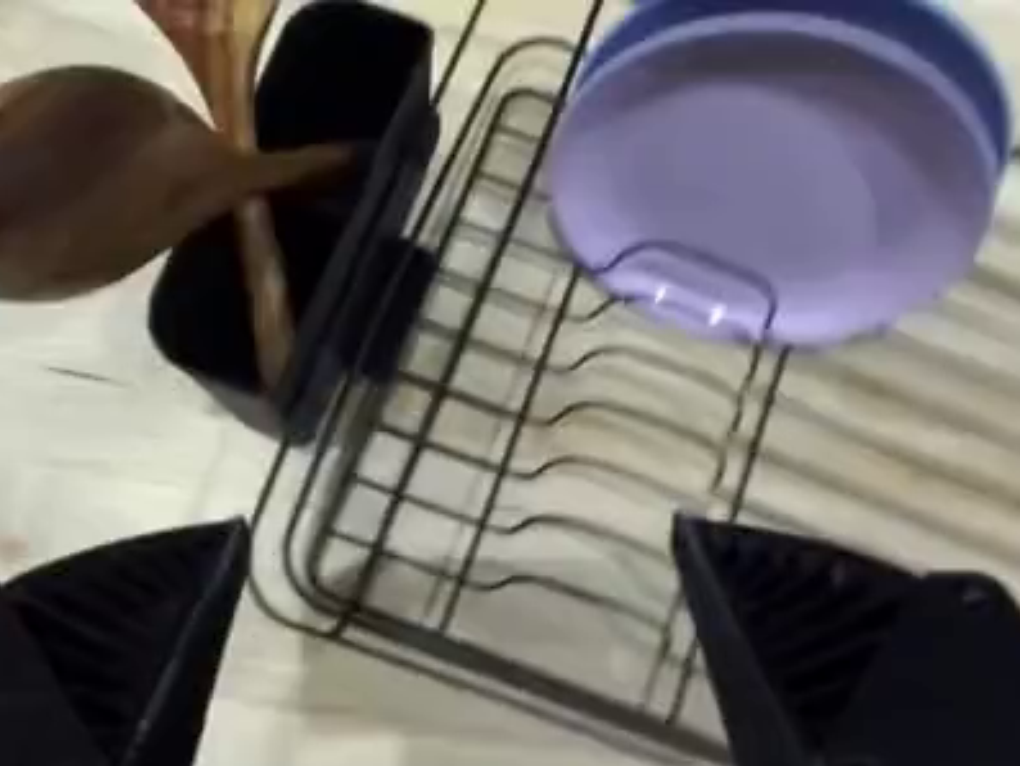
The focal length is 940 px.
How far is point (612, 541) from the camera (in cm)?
44.8
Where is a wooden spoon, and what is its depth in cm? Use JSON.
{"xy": [75, 170], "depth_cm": 22.9}
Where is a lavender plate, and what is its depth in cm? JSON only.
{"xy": [774, 170], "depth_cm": 40.1}
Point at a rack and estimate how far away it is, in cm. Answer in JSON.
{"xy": [1013, 440], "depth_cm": 47.6}
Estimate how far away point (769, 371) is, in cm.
47.1
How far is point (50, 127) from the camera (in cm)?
21.9
